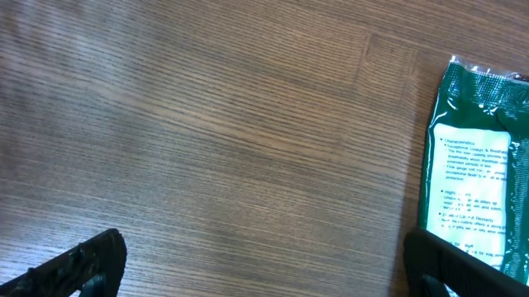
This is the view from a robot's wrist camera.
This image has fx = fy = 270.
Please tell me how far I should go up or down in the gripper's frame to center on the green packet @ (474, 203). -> 3.8 centimetres down.
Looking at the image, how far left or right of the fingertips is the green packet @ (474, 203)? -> 14.1 centimetres to the right.
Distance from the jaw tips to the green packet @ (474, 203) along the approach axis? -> Approx. 7.3 centimetres.
